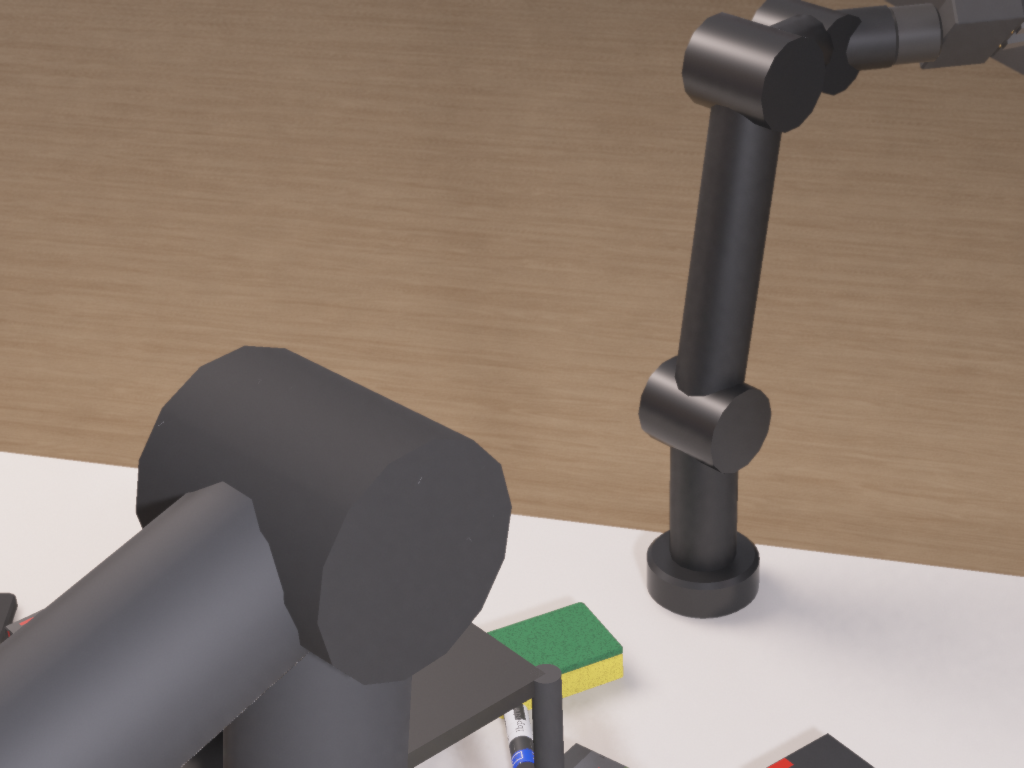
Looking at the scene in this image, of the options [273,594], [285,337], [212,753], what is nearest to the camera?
[273,594]

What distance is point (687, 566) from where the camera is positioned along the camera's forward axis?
61.93 inches

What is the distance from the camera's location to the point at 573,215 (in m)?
4.14

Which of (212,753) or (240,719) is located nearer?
(240,719)

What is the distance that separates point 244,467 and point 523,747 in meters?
0.75

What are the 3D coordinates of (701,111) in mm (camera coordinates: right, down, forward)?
(437, -628, 4587)

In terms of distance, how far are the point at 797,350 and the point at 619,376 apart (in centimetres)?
33.5

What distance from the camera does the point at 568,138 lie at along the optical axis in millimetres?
4482

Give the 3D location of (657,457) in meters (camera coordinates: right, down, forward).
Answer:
(0.243, 0.123, 3.322)

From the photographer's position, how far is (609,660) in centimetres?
149.9

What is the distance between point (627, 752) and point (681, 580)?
0.17m

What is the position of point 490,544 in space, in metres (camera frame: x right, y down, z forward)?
(-0.008, 0.061, 0.753)

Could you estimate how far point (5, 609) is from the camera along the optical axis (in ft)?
5.25

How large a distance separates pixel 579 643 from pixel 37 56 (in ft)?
12.82

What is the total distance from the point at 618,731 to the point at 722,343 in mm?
296

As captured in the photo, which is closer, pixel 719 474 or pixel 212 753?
pixel 212 753

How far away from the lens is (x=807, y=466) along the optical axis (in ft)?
10.76

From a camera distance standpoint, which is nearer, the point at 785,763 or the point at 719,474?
the point at 785,763

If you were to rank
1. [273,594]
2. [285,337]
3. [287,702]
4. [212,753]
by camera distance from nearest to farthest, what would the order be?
[273,594], [287,702], [212,753], [285,337]

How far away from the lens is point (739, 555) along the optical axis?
1.59 metres

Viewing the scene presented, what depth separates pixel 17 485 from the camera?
1782 millimetres

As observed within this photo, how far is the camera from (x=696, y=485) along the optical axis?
1.53 meters
